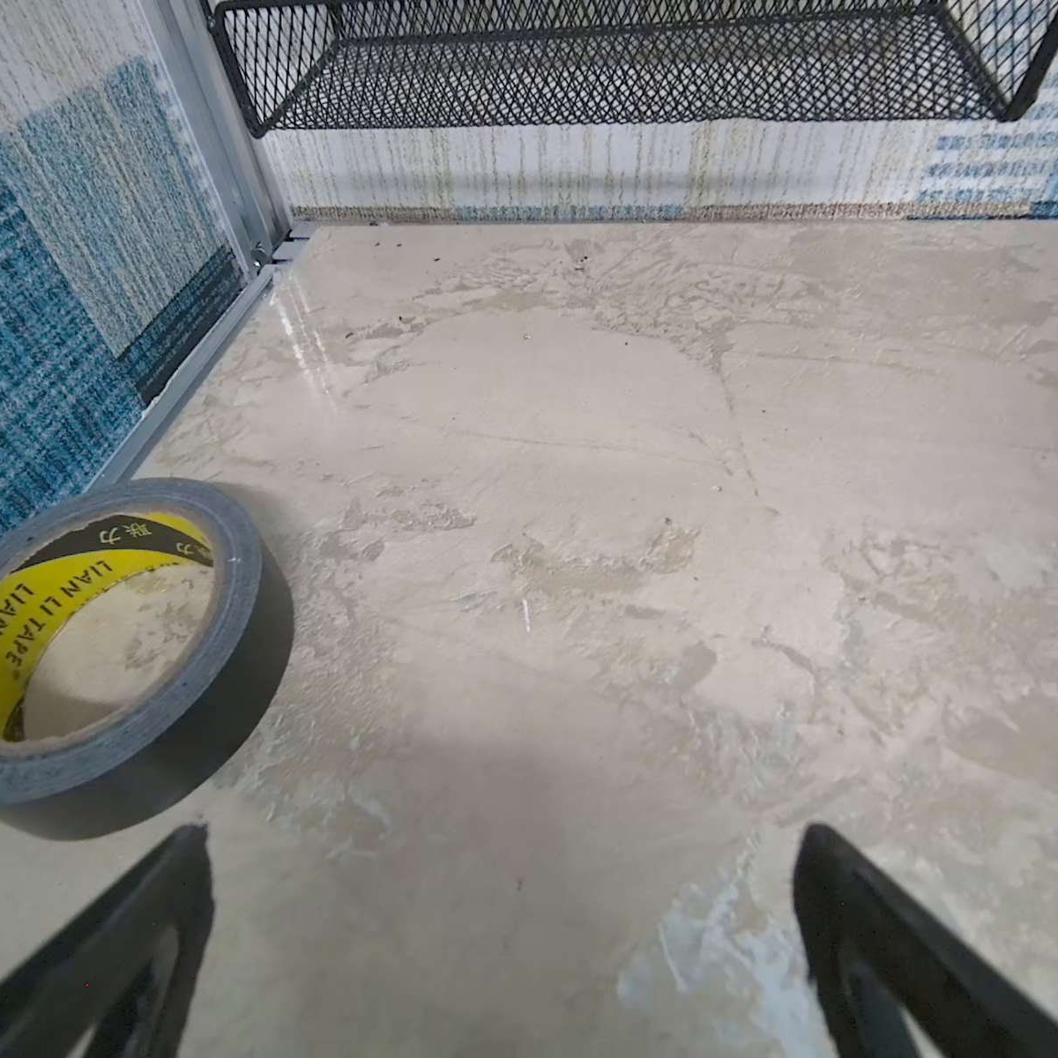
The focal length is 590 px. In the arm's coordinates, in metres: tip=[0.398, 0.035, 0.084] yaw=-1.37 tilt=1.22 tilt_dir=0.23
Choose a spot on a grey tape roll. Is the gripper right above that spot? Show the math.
Grey tape roll: at (82, 651)
Spot straight below the gripper: (529, 933)
Gap right in the picture ≈ -0.152 m
Gap up in the picture ≈ 0.078 m
Picture right, in the arm's axes = (cos(yaw), sin(yaw)) = (cos(-1.37), sin(-1.37)) = (0.199, -0.980)
Picture up, in the arm's axes = (-sin(yaw), cos(yaw)) = (0.980, 0.199)
Move = gap right · picture right + gap up · picture up = -0.152 · (0.199, -0.980) + 0.078 · (0.980, 0.199) = (0.046, 0.164) m
New position = tip + move = (0.398, 0.035) + (0.046, 0.164) = (0.444, 0.199) m
Distance to move = √(0.046² + 0.164²) = 0.170 m
Lined up (within 0.02 m)? 0.170 ≥ 0.02, so no
